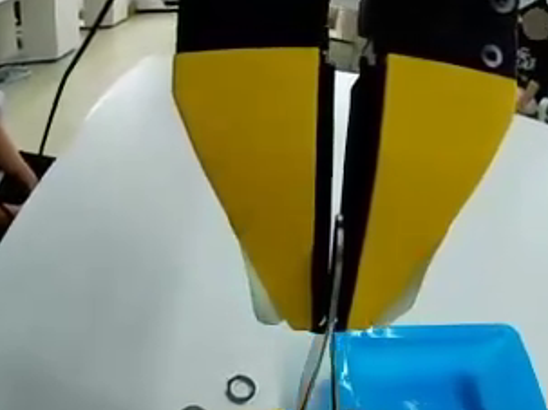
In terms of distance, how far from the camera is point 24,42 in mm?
2615

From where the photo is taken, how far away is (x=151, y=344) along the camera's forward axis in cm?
22.3

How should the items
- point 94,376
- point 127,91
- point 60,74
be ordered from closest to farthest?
point 94,376 < point 127,91 < point 60,74

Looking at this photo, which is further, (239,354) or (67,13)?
(67,13)

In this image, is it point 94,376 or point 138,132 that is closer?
point 94,376

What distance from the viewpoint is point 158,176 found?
0.359 m

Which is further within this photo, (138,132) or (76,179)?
(138,132)

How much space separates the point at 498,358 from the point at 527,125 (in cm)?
63.6

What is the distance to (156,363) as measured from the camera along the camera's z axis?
0.213 meters

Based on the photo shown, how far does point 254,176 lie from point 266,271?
16 mm

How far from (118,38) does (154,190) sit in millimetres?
3523

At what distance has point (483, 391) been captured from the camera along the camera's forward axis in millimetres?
201

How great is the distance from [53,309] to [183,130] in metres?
0.259

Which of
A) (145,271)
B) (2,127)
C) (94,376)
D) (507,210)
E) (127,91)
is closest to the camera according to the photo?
(94,376)

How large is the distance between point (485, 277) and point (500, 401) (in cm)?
13.7

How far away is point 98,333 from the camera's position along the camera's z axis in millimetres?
223

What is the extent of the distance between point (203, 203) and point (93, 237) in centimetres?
10.1

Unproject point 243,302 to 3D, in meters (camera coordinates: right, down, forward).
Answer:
(-0.022, 0.067, 0.257)

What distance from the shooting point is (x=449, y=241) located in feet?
1.082

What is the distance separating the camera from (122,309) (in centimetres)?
24.0

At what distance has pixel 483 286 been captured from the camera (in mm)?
288

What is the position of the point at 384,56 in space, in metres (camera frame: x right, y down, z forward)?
(0.015, -0.021, 0.049)

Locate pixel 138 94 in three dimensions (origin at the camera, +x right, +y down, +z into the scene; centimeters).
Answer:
(-19.4, -15.8, 50.6)
